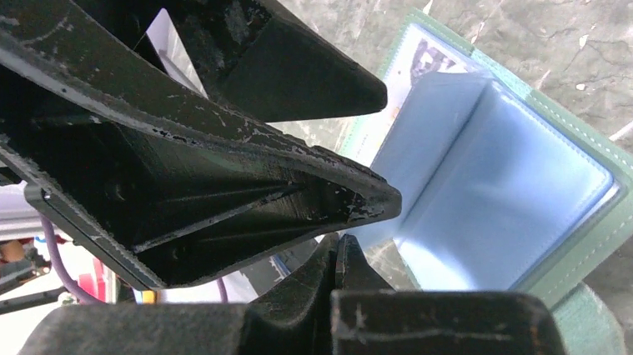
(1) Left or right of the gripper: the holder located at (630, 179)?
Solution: Right.
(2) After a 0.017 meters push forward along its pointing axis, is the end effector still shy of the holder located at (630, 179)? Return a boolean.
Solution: False
